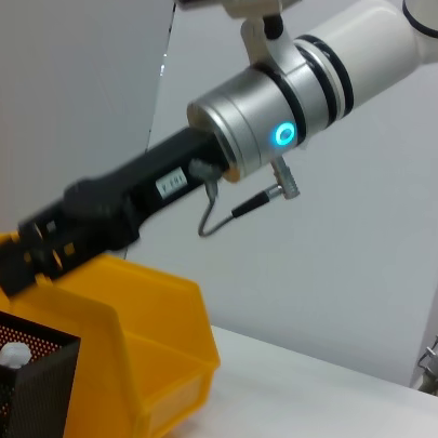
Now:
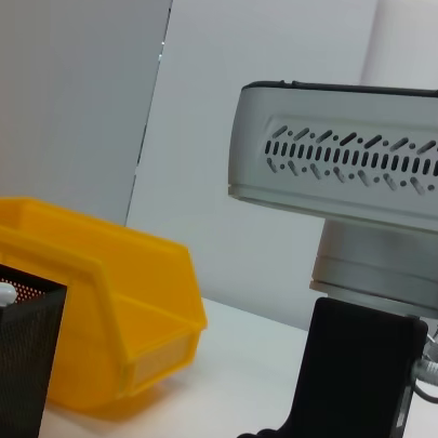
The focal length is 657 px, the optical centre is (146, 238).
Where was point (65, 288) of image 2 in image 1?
[79, 339]
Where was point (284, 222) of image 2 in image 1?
[290, 246]
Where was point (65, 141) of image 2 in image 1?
[67, 170]
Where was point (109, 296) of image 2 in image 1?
[123, 344]
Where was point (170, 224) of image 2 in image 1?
[173, 249]
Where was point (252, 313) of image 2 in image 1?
[259, 339]
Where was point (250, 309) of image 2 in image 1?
[256, 336]
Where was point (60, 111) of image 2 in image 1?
[62, 141]
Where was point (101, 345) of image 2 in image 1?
[115, 394]
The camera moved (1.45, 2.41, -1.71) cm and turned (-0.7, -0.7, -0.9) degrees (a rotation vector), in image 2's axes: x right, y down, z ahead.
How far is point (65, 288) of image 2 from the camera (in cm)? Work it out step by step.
Same point in image 1: (79, 339)
Lens distortion: small
Without the rotation = (79, 339) rotated by (0.7, 0.7, 0.9) degrees = (86, 330)
Disparity in y = 330 - 288 = 42 px
Pixels from centre = 330 - 238 = 92 px
Depth = (focal length * move down - pixels from centre * move ahead) / disparity = (657 * 2.41 - 92 * (-1.71)) / 42 = (1583.37 - (-157.32)) / 42 = 1740.69 / 42 = 41.4 cm
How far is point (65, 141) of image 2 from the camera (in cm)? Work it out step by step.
Same point in image 1: (67, 170)
Lens distortion: small
Without the rotation = (67, 170) rotated by (0.7, 0.7, 0.9) degrees = (76, 161)
Disparity in y = 161 - 141 = 20 px
Pixels from centre = 161 - 238 = -77 px
Depth = (focal length * move down - pixels from centre * move ahead) / disparity = (657 * 2.41 - (-77) * (-1.71)) / 20 = (1583.37 - 131.67) / 20 = 1451.7 / 20 = 72.6 cm
